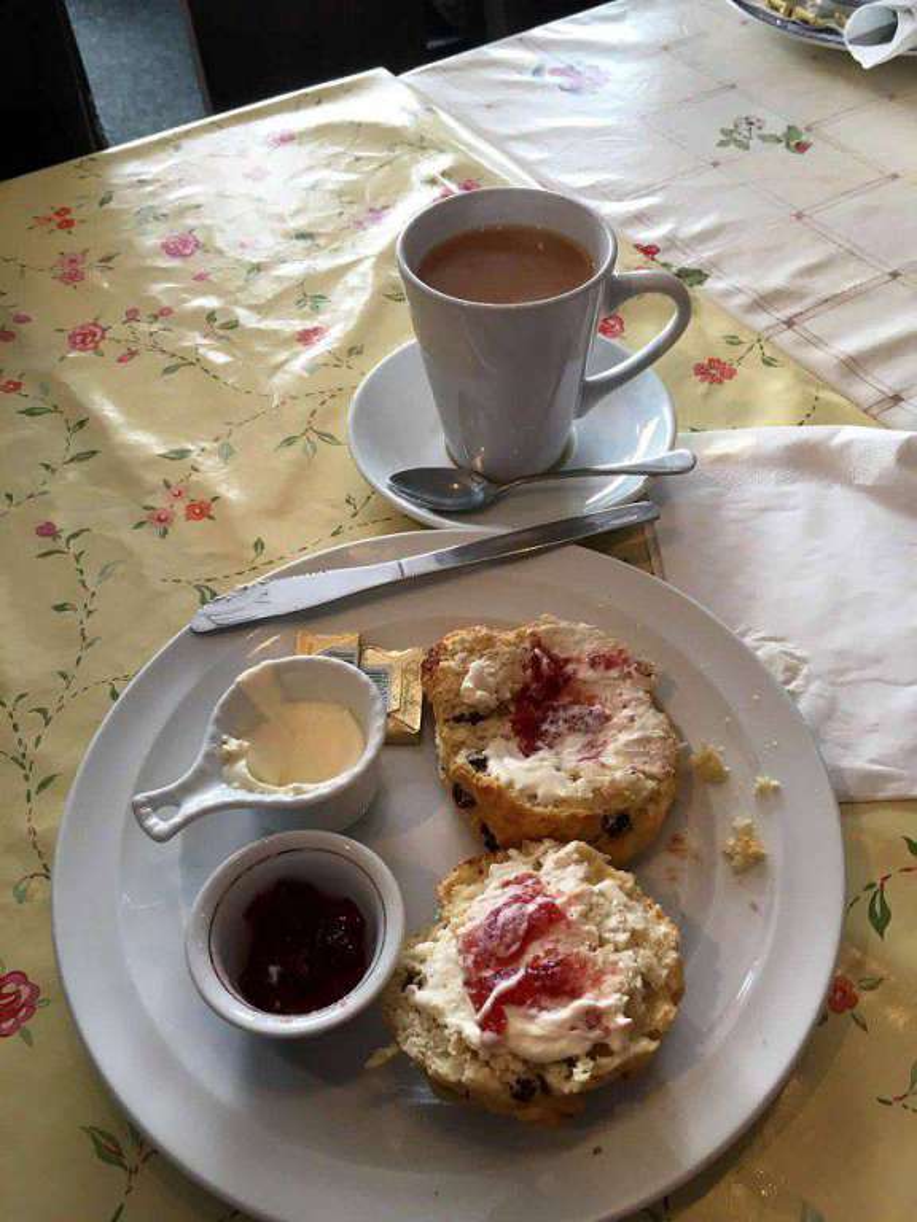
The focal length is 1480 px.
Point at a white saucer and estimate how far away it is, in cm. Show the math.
Position in the image: (421, 441)
Edges: (351, 435), (669, 447)
Size in the image = √((669 - 351)² + (447 - 435)²) = 318 px
Real size ≈ 14.0 cm
Depth = focal length × real size / size in the image = 1480 × 14.0 / 318 = 65.2 cm
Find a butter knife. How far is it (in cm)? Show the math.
Position in the image: (405, 568)
Edges: (191, 622), (656, 508)
Size in the image = √((656 - 191)² + (622 - 508)²) = 479 px
Real size ≈ 18.6 cm
Depth = focal length × real size / size in the image = 1480 × 18.6 / 479 = 57.5 cm
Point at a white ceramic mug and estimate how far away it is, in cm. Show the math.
Position in the image: (522, 342)
Edges: (503, 479), (542, 193)
Size in the image = √((542 - 503)² + (479 - 193)²) = 289 px
Real size ≈ 11.8 cm
Depth = focal length × real size / size in the image = 1480 × 11.8 / 289 = 60.4 cm
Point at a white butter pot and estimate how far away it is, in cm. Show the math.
Position in the image: (242, 721)
Edges: (137, 820), (382, 702)
Size in the image = √((382 - 137)² + (820 - 702)²) = 272 px
Real size ≈ 9.4 cm
Depth = focal length × real size / size in the image = 1480 × 9.4 / 272 = 51.1 cm
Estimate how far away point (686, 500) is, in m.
0.62
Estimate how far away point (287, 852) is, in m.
0.49
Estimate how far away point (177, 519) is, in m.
0.64
